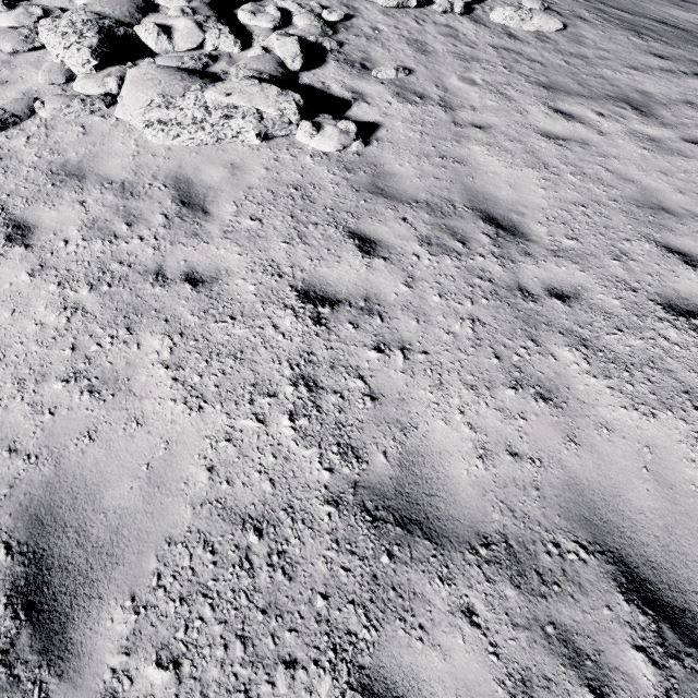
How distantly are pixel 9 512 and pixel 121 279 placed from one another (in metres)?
2.31

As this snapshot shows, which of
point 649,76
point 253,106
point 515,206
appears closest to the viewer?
point 515,206

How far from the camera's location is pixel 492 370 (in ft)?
11.2

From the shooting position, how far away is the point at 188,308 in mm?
3643

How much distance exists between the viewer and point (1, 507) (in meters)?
2.60

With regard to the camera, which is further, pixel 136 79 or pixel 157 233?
pixel 136 79

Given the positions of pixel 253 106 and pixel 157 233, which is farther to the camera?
pixel 253 106

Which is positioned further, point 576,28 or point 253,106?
point 576,28

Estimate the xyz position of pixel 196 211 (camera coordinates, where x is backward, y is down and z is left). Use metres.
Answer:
(-4.44, -1.76, 1.94)

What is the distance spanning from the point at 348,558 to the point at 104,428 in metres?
2.28

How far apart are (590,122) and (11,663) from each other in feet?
34.0

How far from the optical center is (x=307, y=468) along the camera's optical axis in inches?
112

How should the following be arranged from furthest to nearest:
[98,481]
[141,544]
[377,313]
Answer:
[377,313], [98,481], [141,544]

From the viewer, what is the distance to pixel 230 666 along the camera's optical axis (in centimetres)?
213

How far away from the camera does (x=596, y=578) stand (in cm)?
247

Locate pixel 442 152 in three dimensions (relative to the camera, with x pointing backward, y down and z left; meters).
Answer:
(-5.77, -3.25, -1.54)

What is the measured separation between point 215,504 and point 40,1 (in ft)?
37.0

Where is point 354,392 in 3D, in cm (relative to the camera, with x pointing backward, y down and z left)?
(-321, 40, -6)

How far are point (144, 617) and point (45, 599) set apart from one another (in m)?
0.68

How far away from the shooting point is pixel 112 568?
7.88 feet

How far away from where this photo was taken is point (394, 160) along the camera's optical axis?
18.0ft

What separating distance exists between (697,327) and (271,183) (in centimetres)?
541

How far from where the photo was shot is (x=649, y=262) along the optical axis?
4402mm
